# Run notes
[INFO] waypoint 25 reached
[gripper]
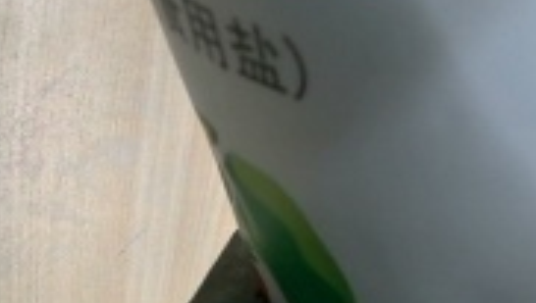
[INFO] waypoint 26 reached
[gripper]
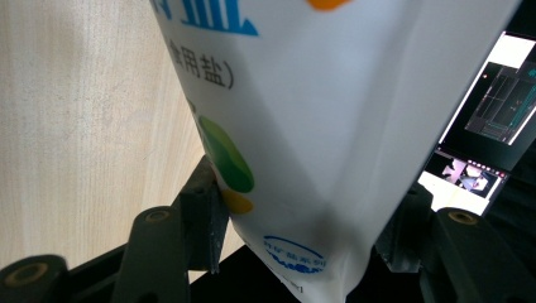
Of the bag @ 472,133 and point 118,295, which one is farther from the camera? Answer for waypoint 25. Point 118,295 is further away.
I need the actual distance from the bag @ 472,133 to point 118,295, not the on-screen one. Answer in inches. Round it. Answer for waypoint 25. Just about 8 inches.
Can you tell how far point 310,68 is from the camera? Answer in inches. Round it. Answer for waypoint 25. Close to 2 inches.
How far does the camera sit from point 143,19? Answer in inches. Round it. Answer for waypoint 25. That's 8 inches.
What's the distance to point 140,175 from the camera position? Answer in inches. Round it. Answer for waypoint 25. Roughly 9 inches from the viewpoint.
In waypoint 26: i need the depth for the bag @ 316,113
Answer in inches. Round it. Looks like 2 inches.
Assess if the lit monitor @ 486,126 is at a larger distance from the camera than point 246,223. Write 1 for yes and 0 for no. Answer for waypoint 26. 1
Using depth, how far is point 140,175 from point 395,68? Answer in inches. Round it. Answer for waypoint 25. approx 7 inches
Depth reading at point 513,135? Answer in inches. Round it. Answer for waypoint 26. Point 513,135 sits about 50 inches away.
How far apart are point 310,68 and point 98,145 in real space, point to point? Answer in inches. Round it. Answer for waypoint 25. I get 6 inches.
